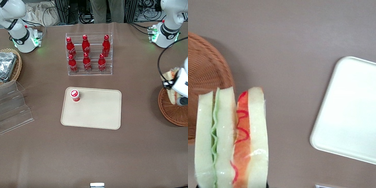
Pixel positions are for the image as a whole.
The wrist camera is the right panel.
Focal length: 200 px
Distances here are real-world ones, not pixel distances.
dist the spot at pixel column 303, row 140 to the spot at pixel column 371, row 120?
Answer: Roughly 18.8 centimeters.
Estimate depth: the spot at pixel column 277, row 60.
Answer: Roughly 51.6 centimeters.
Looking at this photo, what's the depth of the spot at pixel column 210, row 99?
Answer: Roughly 14.2 centimeters.
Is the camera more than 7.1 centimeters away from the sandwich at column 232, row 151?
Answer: Yes.
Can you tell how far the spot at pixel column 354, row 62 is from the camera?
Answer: Roughly 52.3 centimeters.
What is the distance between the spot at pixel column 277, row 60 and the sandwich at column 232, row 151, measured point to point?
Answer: Roughly 41.7 centimeters.
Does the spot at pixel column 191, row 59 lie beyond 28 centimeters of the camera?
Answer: Yes.
